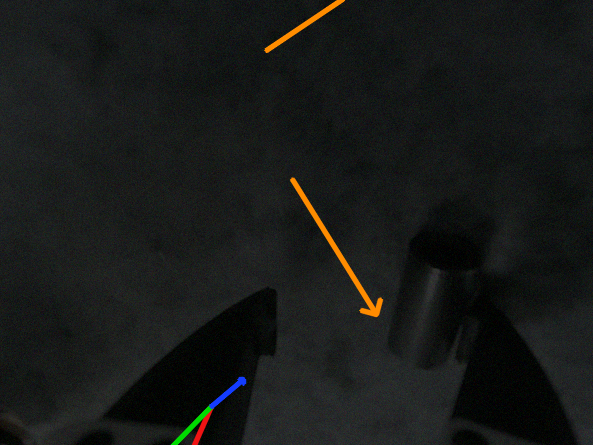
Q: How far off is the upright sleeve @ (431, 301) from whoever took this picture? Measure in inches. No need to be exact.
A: about 4 inches
